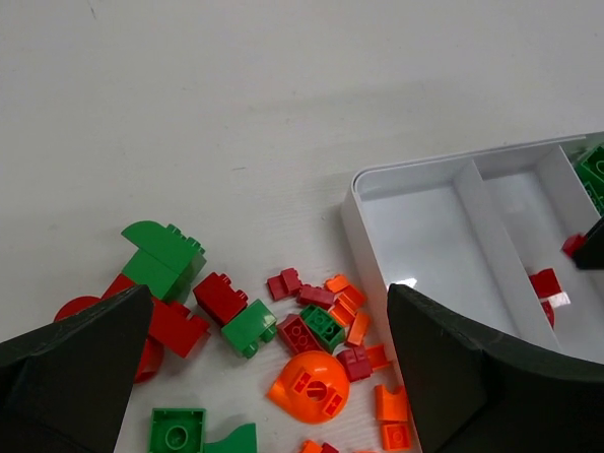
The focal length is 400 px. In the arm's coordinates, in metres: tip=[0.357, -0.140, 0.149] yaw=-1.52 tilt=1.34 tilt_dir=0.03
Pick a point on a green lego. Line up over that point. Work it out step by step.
Green lego: pixel (253, 324)
Where the gripper would land: (257, 356)
Error right in the image ≈ -0.004 m
Error up in the image ≈ 0.017 m
Image right, in the arm's axes = (cos(yaw), sin(yaw)) = (cos(-1.52), sin(-1.52)) = (0.051, -0.999)
Image up, in the arm's axes = (-sin(yaw), cos(yaw)) = (0.999, 0.051)
Move = error right × image right + error up × image up = -0.004 × (0.051, -0.999) + 0.017 × (0.999, 0.051) = (0.017, 0.005) m
Target = tip + move = (0.357, -0.140) + (0.017, 0.005) = (0.374, -0.135) m
Distance to move = √(0.017² + 0.005²) = 0.018 m
Lined up to begin with (within 0.02 m)? 0.018 < 0.02, so yes
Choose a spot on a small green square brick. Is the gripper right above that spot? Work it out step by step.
Small green square brick: pixel (176, 444)
Where the gripper would land: (257, 356)
Error right in the image ≈ -0.048 m
Error up in the image ≈ -0.052 m
Image right, in the arm's axes = (cos(yaw), sin(yaw)) = (cos(-1.52), sin(-1.52)) = (0.051, -0.999)
Image up, in the arm's axes = (-sin(yaw), cos(yaw)) = (0.999, 0.051)
Move = error right × image right + error up × image up = -0.048 × (0.051, -0.999) + (-0.052) × (0.999, 0.051) = (-0.054, 0.045) m
Target = tip + move = (0.357, -0.140) + (-0.054, 0.045) = (0.303, -0.095) m
Distance to move = √((-0.054)² + 0.045²) = 0.070 m
Lined up (within 0.02 m)? 0.070 ≥ 0.02, so no
